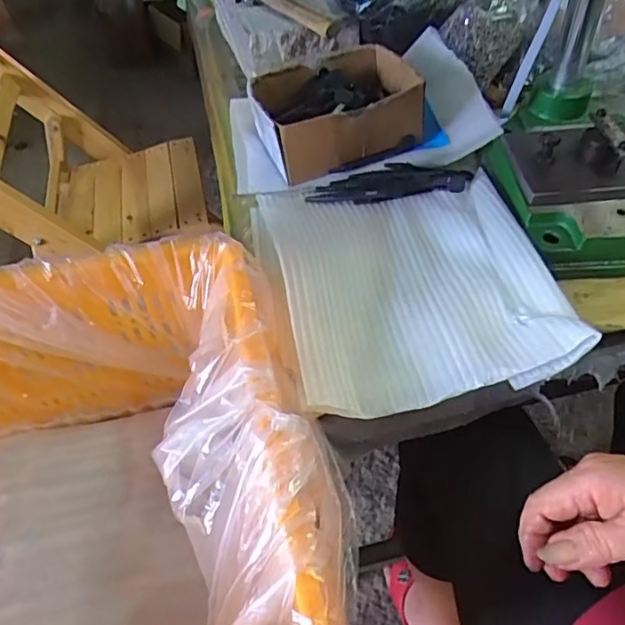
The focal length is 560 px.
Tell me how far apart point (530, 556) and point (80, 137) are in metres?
0.988

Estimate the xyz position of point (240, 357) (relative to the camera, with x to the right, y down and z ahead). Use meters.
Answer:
(-0.051, 0.032, 0.397)

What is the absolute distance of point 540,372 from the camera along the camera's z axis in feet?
1.282

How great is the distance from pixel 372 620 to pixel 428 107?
0.680 metres

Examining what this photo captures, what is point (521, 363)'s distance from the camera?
0.389 m

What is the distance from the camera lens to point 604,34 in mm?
561

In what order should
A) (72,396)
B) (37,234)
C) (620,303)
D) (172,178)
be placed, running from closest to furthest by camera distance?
(620,303) → (72,396) → (37,234) → (172,178)

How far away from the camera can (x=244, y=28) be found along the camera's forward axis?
2.151 feet

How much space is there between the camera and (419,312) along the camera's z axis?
0.443 metres

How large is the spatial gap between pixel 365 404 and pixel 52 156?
2.948 ft

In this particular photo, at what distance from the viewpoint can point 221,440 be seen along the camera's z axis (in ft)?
1.218

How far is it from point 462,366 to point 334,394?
3.69 inches

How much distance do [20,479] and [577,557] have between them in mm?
487

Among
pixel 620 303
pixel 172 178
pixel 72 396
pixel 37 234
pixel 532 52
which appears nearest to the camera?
pixel 620 303

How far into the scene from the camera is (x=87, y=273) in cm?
46.5

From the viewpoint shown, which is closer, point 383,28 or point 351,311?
point 351,311

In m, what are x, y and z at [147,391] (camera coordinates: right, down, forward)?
(-0.177, 0.085, 0.602)

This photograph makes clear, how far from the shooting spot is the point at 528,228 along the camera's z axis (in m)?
0.478

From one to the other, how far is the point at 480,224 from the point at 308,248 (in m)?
0.151

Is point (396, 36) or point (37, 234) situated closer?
point (396, 36)

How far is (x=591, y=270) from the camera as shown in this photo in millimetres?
460

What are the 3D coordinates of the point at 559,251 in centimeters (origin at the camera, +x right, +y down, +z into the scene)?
(20.2, -5.0, 46.0)

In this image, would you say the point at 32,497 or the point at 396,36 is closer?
the point at 32,497
